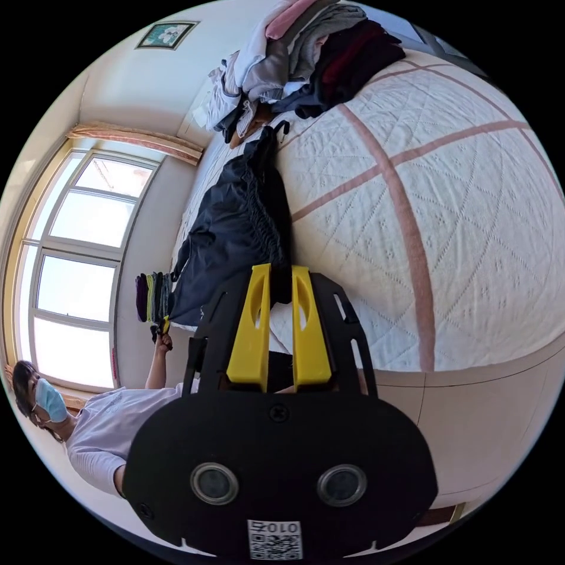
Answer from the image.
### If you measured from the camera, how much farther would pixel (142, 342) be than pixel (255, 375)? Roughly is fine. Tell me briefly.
Pixel (142, 342) sits 1052 mm further back.

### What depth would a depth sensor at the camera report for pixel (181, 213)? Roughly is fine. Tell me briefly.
1458 mm, roughly.

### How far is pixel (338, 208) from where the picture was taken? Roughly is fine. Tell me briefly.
I'd estimate 135 mm.

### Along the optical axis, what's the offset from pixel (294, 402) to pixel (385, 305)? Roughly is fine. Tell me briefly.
By about 57 mm.

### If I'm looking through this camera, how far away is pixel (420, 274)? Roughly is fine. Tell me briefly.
Close to 82 mm.

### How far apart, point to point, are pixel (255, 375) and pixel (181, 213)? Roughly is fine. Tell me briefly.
Approximately 1900 mm.

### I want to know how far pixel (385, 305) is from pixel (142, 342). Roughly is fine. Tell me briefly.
That's roughly 1741 mm.

